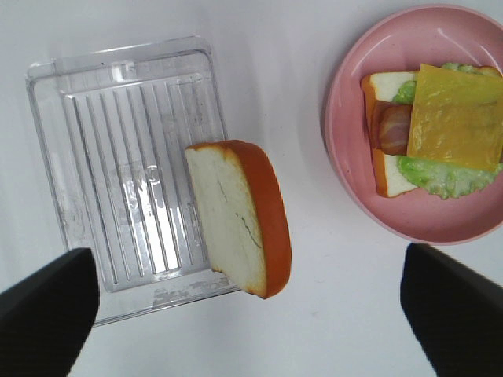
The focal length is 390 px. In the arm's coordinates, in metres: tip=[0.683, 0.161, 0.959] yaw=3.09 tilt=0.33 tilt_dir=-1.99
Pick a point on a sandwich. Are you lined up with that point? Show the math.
Sandwich: pixel (434, 117)
Where the gripper would land: (219, 205)
Offset right in the image: about 0.186 m
Offset up in the image: about 0.069 m
Image right, in the arm's axes = (cos(yaw), sin(yaw)) = (cos(3.09), sin(3.09)) = (-0.999, 0.052)
Image up, in the arm's axes = (-sin(yaw), cos(yaw)) = (-0.052, -0.999)
Move = offset right * image right + offset up * image up = 0.186 * (-0.999, 0.052) + 0.069 * (-0.052, -0.999) = (-0.189, -0.059) m
Goal = tip + move = (0.683, 0.161) + (-0.189, -0.059) = (0.494, 0.102) m
Distance to move = sqrt((-0.189)^2 + (-0.059)^2) = 0.198 m
Lined up (within 0.02 m)? 0.198 >= 0.02, so no
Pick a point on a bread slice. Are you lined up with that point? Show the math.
Bread slice: pixel (234, 184)
Where the gripper would land: (219, 205)
Offset right in the image: about 0.007 m
Offset up in the image: about 0.017 m
Image right, in the arm's axes = (cos(yaw), sin(yaw)) = (cos(3.09), sin(3.09)) = (-0.999, 0.052)
Image up, in the arm's axes = (-sin(yaw), cos(yaw)) = (-0.052, -0.999)
Move = offset right * image right + offset up * image up = 0.007 * (-0.999, 0.052) + 0.017 * (-0.052, -0.999) = (-0.008, -0.017) m
Goal = tip + move = (0.683, 0.161) + (-0.008, -0.017) = (0.675, 0.144) m
Distance to move = sqrt((-0.008)^2 + (-0.017)^2) = 0.019 m
Lined up (within 0.02 m)? 0.019 < 0.02, so yes
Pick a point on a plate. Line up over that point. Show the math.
Plate: pixel (432, 34)
Where the gripper would land: (219, 205)
Offset right in the image: about 0.200 m
Offset up in the image: about 0.147 m
Image right, in the arm's axes = (cos(yaw), sin(yaw)) = (cos(3.09), sin(3.09)) = (-0.999, 0.052)
Image up, in the arm's axes = (-sin(yaw), cos(yaw)) = (-0.052, -0.999)
Move = offset right * image right + offset up * image up = 0.200 * (-0.999, 0.052) + 0.147 * (-0.052, -0.999) = (-0.207, -0.136) m
Goal = tip + move = (0.683, 0.161) + (-0.207, -0.136) = (0.476, 0.025) m
Distance to move = sqrt((-0.207)^2 + (-0.136)^2) = 0.248 m
Already lined up (within 0.02 m)? 0.248 >= 0.02, so no
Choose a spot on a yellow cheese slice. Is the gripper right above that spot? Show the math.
Yellow cheese slice: pixel (457, 121)
Where the gripper would land: (219, 205)
Offset right in the image: about 0.207 m
Offset up in the image: about 0.067 m
Image right, in the arm's axes = (cos(yaw), sin(yaw)) = (cos(3.09), sin(3.09)) = (-0.999, 0.052)
Image up, in the arm's axes = (-sin(yaw), cos(yaw)) = (-0.052, -0.999)
Move = offset right * image right + offset up * image up = 0.207 * (-0.999, 0.052) + 0.067 * (-0.052, -0.999) = (-0.210, -0.056) m
Goal = tip + move = (0.683, 0.161) + (-0.210, -0.056) = (0.473, 0.105) m
Distance to move = sqrt((-0.210)^2 + (-0.056)^2) = 0.217 m
Lined up (within 0.02 m)? 0.217 >= 0.02, so no
